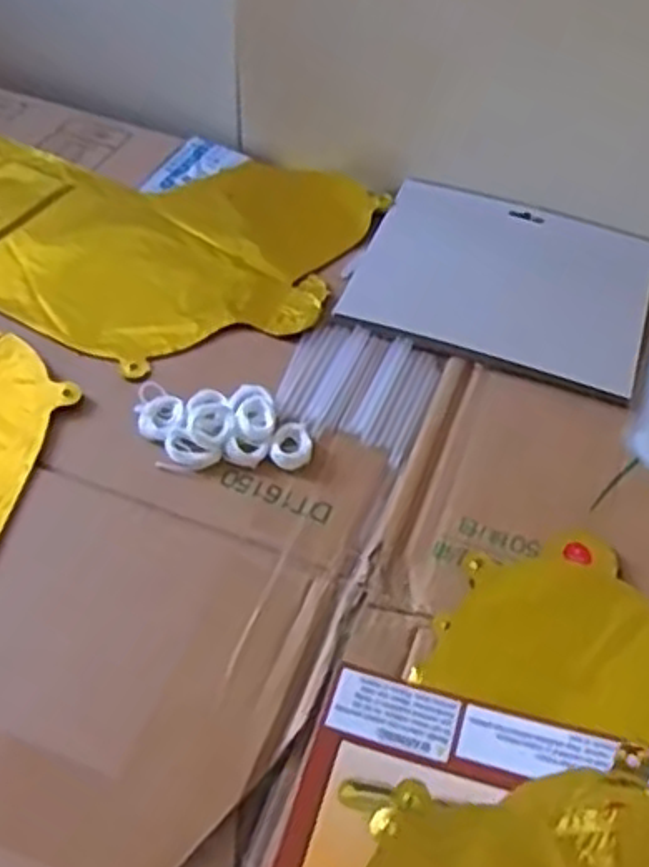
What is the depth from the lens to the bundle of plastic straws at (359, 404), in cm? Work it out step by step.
Edge pixels: (289, 360), (425, 415)
Real span across the line of sight ≈ 8.8 cm
Apparent span = √((425 - 289)² + (415 - 360)²) = 147 px
Focal length ≈ 930 px
Distance from the camera = focal length · real span / apparent span = 930 · 8.8 / 147 = 55.7 cm
